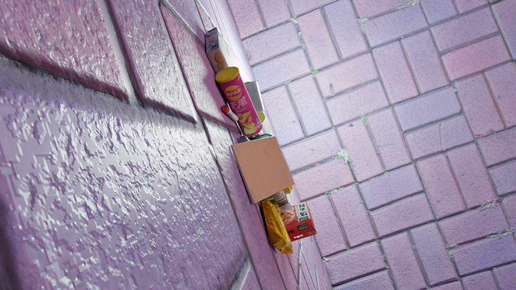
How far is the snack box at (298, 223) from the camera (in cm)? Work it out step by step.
Edge pixels: (292, 205), (304, 237)
Physical span parallel to the image plane ≈ 10.6 cm
Apparent span = sqrt((304 - 292)^2 + (237 - 205)^2) = 34 px
Focal length ≈ 370 px
Distance from the camera = focal length * physical span / apparent span = 370 * 10.6 / 34 = 115.4 cm
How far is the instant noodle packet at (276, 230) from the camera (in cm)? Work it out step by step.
Edge pixels: (264, 199), (285, 253)
Physical span parallel to the image plane ≈ 15.2 cm
Apparent span = sqrt((285 - 264)^2 + (253 - 199)^2) = 58 px
Distance from the camera = focal length * physical span / apparent span = 370 * 15.2 / 58 = 97.0 cm
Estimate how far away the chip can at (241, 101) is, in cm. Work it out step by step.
Edge pixels: (224, 68), (256, 134)
Physical span parallel to the image plane ≈ 21.6 cm
Apparent span = sqrt((256 - 224)^2 + (134 - 68)^2) = 73 px
Distance from the camera = focal length * physical span / apparent span = 370 * 21.6 / 73 = 109.5 cm
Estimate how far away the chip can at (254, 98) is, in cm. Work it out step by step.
Edge pixels: (246, 81), (263, 121)
Physical span parallel to the image plane ≈ 17.6 cm
Apparent span = sqrt((263 - 246)^2 + (121 - 81)^2) = 43 px
Distance from the camera = focal length * physical span / apparent span = 370 * 17.6 / 43 = 151.4 cm
